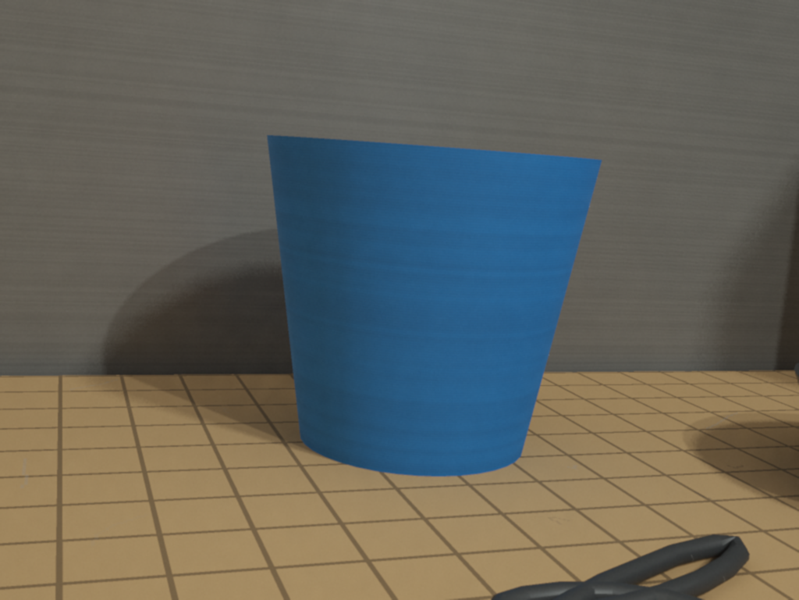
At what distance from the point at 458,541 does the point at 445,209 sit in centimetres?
7.1

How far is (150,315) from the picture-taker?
318 millimetres

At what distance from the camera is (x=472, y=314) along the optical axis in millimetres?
220

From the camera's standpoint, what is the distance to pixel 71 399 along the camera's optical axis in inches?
10.81

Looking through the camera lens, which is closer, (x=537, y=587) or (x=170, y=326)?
(x=537, y=587)

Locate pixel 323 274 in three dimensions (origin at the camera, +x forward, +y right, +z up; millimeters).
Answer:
(225, -18, 6)

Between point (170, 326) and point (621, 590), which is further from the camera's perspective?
point (170, 326)

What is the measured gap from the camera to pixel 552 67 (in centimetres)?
35.1

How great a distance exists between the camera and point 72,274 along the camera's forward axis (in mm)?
308

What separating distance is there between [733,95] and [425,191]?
0.218 m

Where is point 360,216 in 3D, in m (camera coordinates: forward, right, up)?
(0.215, -0.009, 0.019)

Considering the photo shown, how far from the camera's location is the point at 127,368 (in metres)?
0.319

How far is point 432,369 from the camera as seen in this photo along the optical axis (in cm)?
22.3

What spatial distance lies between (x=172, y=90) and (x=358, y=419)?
0.456 ft

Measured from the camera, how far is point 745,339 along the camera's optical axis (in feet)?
1.312

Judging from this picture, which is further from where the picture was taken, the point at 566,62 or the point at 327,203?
the point at 566,62

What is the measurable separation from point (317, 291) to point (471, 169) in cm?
4.8
